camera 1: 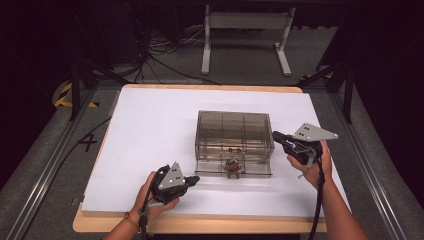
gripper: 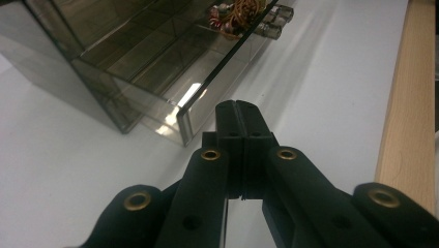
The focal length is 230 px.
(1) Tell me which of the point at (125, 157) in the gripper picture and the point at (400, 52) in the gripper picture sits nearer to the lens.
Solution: It looks like the point at (125, 157) in the gripper picture is nearer.
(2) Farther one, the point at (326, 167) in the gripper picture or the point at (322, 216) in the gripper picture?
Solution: The farther one is the point at (326, 167) in the gripper picture.
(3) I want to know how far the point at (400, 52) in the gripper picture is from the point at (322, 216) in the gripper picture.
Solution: I'd say 23.8 cm.
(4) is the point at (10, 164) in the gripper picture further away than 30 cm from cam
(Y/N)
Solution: N
